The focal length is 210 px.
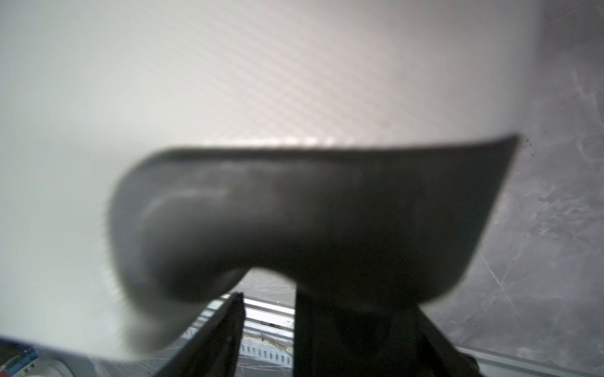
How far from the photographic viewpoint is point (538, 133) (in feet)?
0.682

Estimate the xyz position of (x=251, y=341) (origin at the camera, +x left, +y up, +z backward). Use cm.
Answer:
(11.7, -27.3, -38.3)

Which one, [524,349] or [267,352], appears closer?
[524,349]

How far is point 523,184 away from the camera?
0.224 meters

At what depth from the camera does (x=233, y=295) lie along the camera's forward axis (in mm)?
85

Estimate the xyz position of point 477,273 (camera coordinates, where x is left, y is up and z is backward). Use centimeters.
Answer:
(-20.1, -10.7, -26.3)

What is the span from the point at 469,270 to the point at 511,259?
4.6cm

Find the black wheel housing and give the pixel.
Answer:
(310,212)

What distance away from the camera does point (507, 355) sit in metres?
0.289

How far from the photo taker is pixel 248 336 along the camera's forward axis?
38.0 centimetres

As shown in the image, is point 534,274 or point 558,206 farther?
point 534,274

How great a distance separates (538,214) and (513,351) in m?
0.192

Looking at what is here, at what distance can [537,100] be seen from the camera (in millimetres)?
200

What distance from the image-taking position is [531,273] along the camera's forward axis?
25.0cm

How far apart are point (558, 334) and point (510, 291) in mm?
86

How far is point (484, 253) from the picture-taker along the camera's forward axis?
0.254 meters

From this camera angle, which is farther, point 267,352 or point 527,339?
point 267,352

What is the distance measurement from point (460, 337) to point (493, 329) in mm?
41
